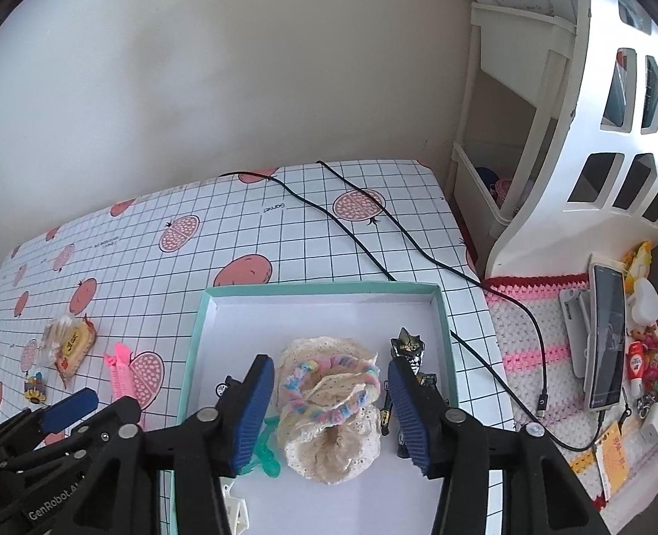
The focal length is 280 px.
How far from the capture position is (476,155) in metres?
0.439

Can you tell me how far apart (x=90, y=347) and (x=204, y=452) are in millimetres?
350

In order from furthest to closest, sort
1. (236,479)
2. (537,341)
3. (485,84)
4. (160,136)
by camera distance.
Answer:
(160,136) → (485,84) → (537,341) → (236,479)

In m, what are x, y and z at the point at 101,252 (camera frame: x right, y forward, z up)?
(-0.386, 0.362, 0.035)

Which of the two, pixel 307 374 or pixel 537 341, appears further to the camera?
pixel 537 341

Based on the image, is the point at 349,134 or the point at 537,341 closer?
the point at 537,341

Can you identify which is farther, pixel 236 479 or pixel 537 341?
pixel 537 341

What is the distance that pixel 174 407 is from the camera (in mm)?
219

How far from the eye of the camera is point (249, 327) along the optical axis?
0.263m

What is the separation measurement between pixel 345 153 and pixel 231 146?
0.686ft

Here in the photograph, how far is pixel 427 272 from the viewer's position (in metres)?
0.291

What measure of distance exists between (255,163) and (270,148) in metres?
0.044

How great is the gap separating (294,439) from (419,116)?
49.5cm

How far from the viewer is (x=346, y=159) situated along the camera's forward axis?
1.632ft

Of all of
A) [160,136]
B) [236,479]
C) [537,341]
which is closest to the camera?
[236,479]

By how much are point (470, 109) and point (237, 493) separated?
591 mm

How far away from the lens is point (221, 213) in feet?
1.227

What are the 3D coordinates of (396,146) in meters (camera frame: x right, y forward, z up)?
(0.123, 0.473, 0.225)

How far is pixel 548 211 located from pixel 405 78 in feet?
1.040

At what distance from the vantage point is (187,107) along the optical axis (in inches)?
15.14

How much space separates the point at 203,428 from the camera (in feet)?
0.216

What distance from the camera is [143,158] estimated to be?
0.446 metres

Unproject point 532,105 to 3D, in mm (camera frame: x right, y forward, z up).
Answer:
(228, 214, 189)
